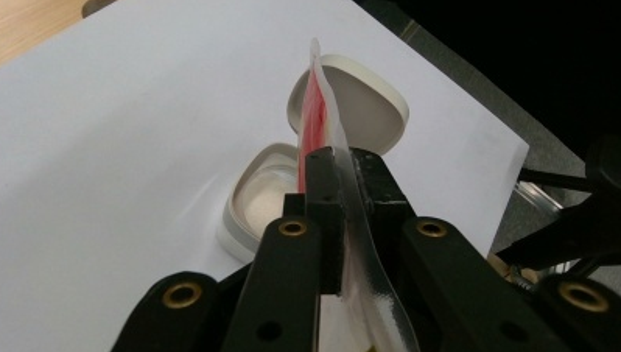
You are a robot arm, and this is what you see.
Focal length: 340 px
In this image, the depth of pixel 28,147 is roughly 11 inches.
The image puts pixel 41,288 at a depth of 10 inches.
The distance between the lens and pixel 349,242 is 3 inches.
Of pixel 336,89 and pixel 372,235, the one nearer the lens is pixel 372,235.
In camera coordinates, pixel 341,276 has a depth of 3 inches.
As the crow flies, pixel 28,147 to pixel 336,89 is 11 inches.
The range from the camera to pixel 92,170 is 12 inches.
